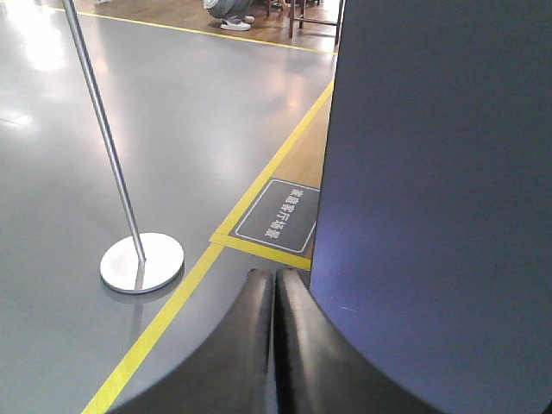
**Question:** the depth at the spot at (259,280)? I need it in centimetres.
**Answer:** Depth: 11.0 centimetres.

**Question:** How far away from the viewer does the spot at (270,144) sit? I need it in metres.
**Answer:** 2.231 metres.

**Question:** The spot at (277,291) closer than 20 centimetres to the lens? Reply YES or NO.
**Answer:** YES

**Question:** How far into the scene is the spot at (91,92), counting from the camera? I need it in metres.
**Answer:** I'd say 1.072 metres.

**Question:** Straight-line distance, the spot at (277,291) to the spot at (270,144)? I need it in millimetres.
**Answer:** About 2147 millimetres apart.

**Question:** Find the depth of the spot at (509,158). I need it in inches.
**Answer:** Close to 18.2 inches.

